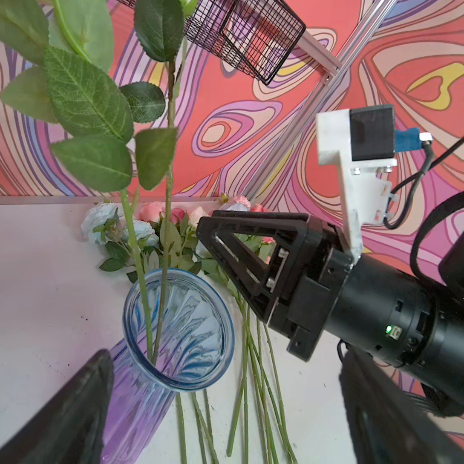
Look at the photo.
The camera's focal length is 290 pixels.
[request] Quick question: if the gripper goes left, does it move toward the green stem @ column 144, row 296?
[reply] yes
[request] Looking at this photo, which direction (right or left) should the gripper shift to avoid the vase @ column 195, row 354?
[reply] right
